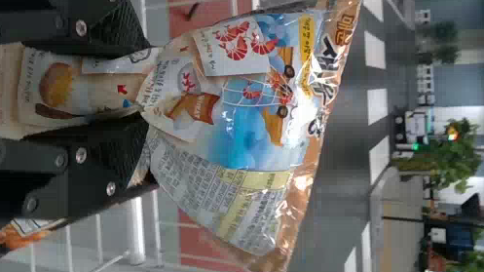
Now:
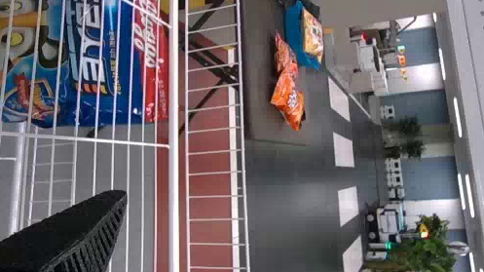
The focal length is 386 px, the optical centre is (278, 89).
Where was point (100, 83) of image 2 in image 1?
out of view
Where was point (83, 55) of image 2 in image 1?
out of view
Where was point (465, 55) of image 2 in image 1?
out of view
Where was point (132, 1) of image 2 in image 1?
out of view
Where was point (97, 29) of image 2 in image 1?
out of view
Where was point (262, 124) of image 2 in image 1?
out of view
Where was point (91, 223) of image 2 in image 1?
on the gripper
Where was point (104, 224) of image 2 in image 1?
on the gripper
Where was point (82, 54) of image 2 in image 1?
out of view
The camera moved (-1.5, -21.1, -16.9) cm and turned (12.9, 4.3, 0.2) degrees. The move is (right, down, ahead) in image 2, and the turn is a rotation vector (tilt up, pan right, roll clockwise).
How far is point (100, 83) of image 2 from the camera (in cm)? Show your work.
Same point in image 1: out of view, so can't triangulate
Estimated depth ≈ 44.4 cm
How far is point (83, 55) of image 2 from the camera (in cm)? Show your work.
Same point in image 1: out of view, so can't triangulate
Estimated depth ≈ 43.5 cm
